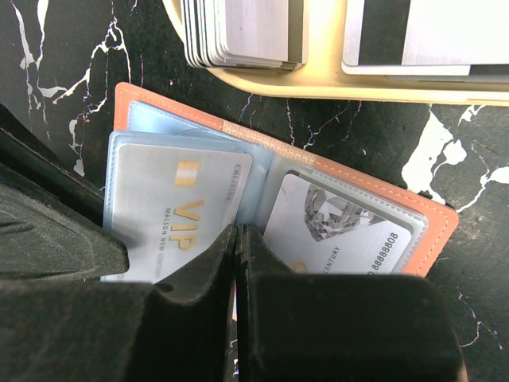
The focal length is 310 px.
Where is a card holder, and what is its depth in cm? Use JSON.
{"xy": [380, 208], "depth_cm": 12.2}
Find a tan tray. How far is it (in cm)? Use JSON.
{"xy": [320, 79], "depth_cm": 11.2}
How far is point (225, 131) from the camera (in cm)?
13.8
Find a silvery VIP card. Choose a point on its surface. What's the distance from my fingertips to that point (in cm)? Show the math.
Where the fingertips would meet: at (238, 229), depth ≈ 14.9 cm
Silvery VIP card: at (173, 198), depth ≈ 12.5 cm
Forward = object depth - fingertip depth = 12.5 - 14.9 = -2.4 cm
Right of the fingertips ≈ -2.4 cm
Down from the fingertips ≈ -1.5 cm
Total distance = sqrt(forward^2 + right^2 + down^2) = sqrt((-2.4)^2 + (-2.4)^2 + (-1.5)^2) = 3.7 cm
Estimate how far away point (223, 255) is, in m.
0.099
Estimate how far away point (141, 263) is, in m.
0.132
